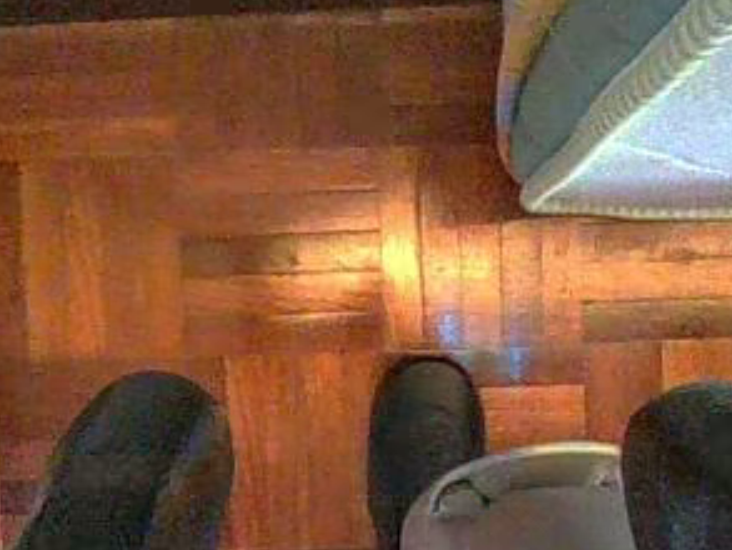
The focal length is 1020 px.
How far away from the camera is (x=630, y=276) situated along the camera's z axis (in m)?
0.647

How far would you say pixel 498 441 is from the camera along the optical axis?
2.138ft

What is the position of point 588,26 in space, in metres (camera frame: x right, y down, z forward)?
(0.078, -0.086, 0.366)

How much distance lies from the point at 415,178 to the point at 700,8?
40.6 cm

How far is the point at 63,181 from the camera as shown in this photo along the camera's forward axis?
0.660m

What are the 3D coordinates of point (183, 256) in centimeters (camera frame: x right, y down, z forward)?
(-11.7, -1.1, 65.9)

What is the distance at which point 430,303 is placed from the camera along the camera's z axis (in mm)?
652

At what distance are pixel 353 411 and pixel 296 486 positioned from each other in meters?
0.062

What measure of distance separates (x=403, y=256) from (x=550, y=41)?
0.240m

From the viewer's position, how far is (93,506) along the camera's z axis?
0.242 feet

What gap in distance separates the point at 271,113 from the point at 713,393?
1.897 ft

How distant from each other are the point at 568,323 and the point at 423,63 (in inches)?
7.36

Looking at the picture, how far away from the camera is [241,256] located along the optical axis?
2.162 feet

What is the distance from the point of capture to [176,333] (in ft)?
2.168

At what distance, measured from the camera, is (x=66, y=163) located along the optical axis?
660 millimetres

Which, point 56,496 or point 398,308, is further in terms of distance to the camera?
point 398,308

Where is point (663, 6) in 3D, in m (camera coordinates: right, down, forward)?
(0.079, -0.071, 0.280)

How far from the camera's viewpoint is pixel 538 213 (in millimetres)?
644

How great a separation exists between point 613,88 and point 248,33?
0.354m

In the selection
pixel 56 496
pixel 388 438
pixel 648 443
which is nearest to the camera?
pixel 56 496

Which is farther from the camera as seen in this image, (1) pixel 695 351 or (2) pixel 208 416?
(1) pixel 695 351

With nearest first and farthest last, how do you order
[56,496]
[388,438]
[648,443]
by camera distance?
1. [56,496]
2. [648,443]
3. [388,438]
